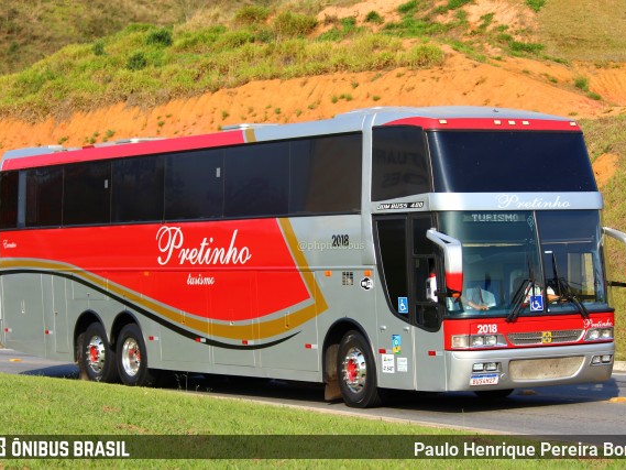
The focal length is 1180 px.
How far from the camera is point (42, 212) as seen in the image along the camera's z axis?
75.2ft

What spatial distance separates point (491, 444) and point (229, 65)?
47201mm

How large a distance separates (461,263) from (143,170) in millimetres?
8184

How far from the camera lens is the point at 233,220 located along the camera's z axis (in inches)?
738

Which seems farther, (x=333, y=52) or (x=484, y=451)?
(x=333, y=52)

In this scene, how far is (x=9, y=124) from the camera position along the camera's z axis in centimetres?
6255

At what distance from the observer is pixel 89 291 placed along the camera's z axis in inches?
864

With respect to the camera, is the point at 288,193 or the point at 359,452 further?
the point at 288,193

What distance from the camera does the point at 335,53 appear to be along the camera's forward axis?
53.2 m

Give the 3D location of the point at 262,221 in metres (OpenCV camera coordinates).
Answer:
(-0.78, -0.20, 18.16)

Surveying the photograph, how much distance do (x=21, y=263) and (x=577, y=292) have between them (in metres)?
12.2

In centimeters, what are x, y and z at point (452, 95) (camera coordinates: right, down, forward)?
(543, -543, 4580)

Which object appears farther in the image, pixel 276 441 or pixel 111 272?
pixel 111 272

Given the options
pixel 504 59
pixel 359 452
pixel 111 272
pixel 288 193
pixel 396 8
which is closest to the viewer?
pixel 359 452

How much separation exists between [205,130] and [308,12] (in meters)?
12.9

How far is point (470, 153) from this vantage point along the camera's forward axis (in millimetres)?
15536

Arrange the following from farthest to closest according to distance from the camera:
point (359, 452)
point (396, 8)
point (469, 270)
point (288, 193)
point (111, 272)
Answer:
point (396, 8) → point (111, 272) → point (288, 193) → point (469, 270) → point (359, 452)

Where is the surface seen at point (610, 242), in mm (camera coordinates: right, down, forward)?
(7663, 199, 30396)

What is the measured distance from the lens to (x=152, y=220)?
66.9 ft

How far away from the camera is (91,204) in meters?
21.7

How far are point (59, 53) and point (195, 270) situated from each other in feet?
176

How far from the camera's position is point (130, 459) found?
396 inches

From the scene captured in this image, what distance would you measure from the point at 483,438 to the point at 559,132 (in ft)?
19.2
